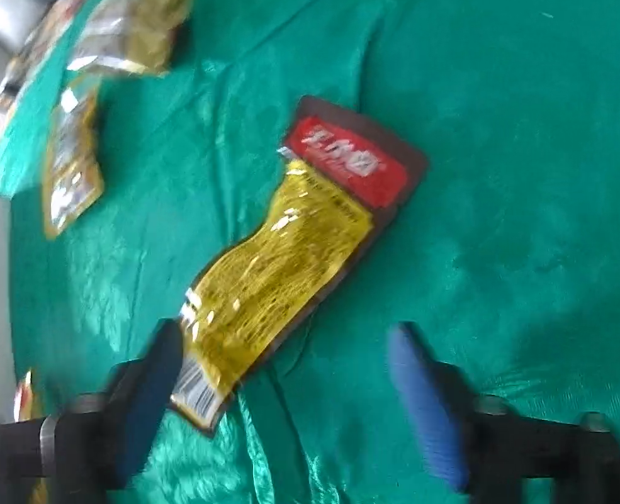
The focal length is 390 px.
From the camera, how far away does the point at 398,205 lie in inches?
5.46

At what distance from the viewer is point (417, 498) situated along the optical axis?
0.119 meters

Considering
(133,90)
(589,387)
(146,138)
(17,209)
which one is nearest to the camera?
(589,387)

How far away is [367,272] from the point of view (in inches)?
5.70

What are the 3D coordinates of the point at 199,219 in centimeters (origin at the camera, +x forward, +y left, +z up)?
(19.8, 5.8, 1.7)

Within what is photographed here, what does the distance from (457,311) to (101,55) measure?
0.926ft

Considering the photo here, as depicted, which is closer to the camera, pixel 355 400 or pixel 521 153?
pixel 521 153

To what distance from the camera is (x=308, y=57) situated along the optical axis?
6.83 inches

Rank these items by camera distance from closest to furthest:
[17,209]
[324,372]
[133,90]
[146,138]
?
1. [324,372]
2. [146,138]
3. [133,90]
4. [17,209]

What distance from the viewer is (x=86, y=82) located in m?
0.312

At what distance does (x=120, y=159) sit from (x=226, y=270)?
16.3 centimetres

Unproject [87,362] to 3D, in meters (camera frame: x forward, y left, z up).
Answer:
(0.247, 0.163, -0.085)

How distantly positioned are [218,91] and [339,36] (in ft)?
0.261

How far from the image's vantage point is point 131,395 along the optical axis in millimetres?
76

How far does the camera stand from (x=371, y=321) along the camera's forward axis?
5.55 inches

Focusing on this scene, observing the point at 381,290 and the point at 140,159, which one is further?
the point at 140,159

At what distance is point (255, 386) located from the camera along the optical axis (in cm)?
16.3

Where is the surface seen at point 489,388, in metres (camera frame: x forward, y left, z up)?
(0.114, -0.060, -0.046)

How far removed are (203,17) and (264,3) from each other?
0.195 ft

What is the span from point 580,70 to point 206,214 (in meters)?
0.185

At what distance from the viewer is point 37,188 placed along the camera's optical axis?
36.4 cm

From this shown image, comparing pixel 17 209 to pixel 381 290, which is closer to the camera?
pixel 381 290

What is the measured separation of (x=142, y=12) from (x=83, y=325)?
240 millimetres
